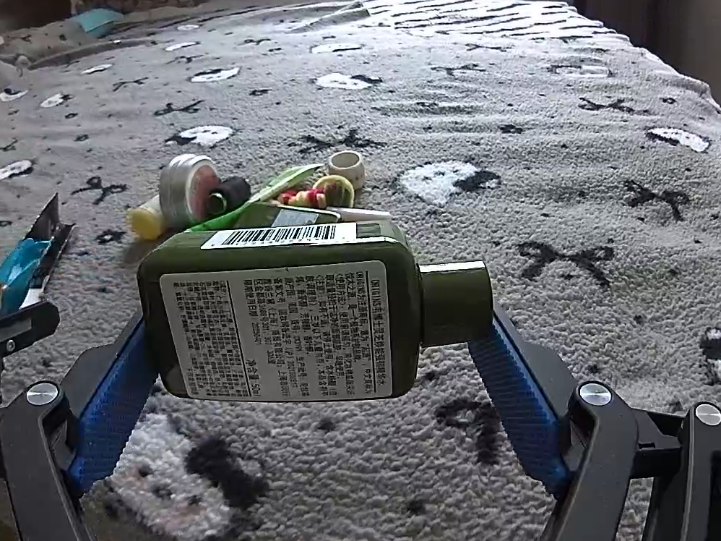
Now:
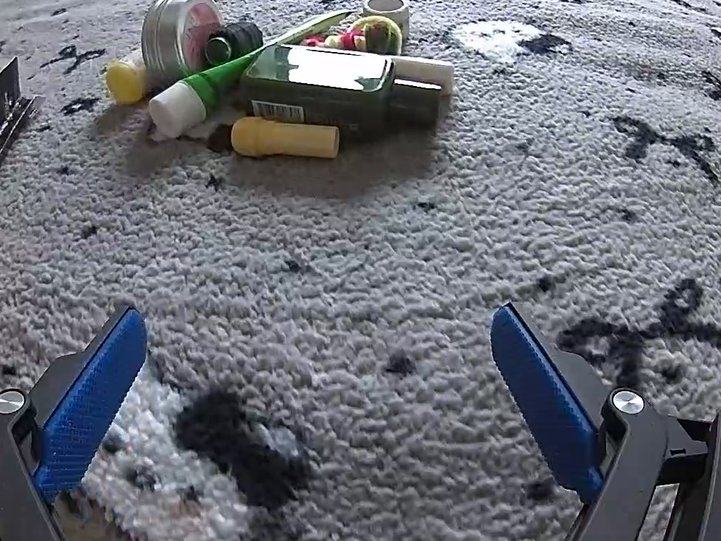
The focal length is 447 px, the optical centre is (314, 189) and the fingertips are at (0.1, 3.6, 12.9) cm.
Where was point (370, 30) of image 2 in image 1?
[328, 187]
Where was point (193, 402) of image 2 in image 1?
[198, 445]
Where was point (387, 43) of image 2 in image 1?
[341, 199]
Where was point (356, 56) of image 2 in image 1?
[316, 215]
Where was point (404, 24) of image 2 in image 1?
[359, 178]
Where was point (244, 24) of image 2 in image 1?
[236, 179]
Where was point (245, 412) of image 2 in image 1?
[229, 451]
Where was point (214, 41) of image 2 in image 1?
[213, 196]
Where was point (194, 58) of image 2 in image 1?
[199, 209]
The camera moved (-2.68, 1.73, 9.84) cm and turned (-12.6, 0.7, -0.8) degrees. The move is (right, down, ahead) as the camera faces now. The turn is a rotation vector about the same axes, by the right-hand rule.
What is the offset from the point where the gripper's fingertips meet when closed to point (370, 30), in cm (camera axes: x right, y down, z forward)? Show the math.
Same point in image 1: (328, 187)
Lens distortion: too large to triangulate
Depth by eye ≈ 26.5 cm
Right of the camera ≈ 3.5 cm
Down from the camera ≈ -9.9 cm
From the fingertips = (right, down, depth) − fingertips = (3.5, -9.9, 26.5) − (0.1, 3.6, 12.9) = (3.4, -13.5, 13.6) cm
Would the fingertips close on that exact spot? no
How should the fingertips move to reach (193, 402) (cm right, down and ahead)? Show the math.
Same point in image 1: (198, 445)
Lens distortion: too large to triangulate
Depth by eye ≈ 13.8 cm
Right of the camera ≈ -4.2 cm
Down from the camera ≈ 7.4 cm
From the fingertips = (right, down, depth) − fingertips = (-4.2, 7.4, 13.8) − (0.1, 3.6, 12.9) = (-4.3, 3.8, 0.9) cm
Would the fingertips close on that exact spot? no
